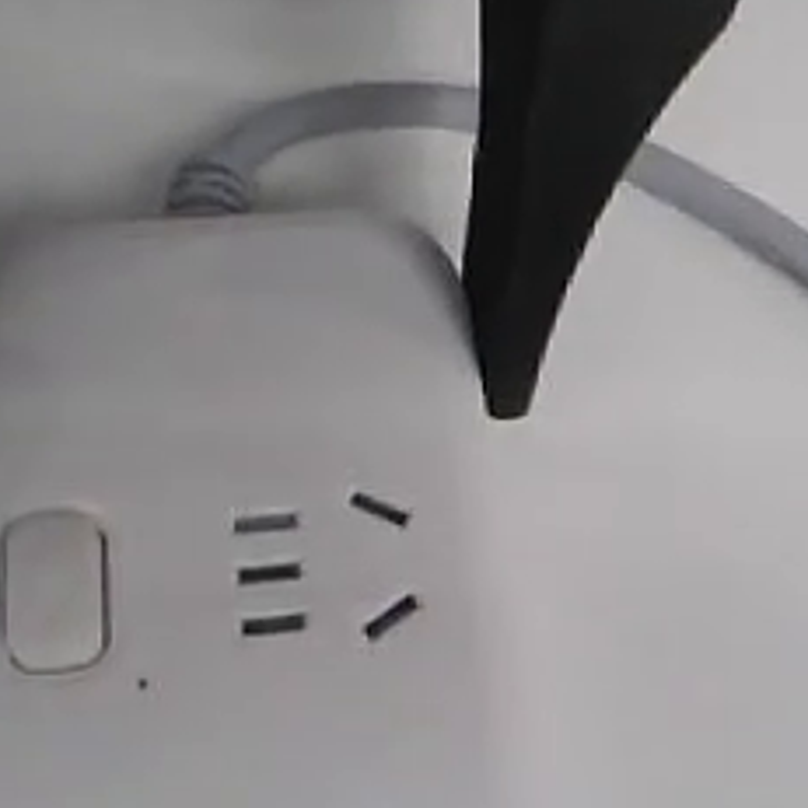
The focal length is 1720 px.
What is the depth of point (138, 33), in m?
0.28
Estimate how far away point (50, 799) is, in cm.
20.0
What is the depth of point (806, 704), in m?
0.24
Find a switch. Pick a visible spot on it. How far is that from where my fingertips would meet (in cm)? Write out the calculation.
Where the fingertips would meet: at (462, 755), depth ≈ 12.0 cm
Switch: at (50, 550), depth ≈ 21.3 cm
Ahead = object depth − fingertip depth = 21.3 − 12.0 = 9.3 cm
Right of the fingertips ≈ -5.0 cm
Down from the fingertips ≈ 0.1 cm
Straight-line distance = √(ahead² + right² + down²) = √(9.3² + (-5.0)² + 0.1²) = 10.6 cm
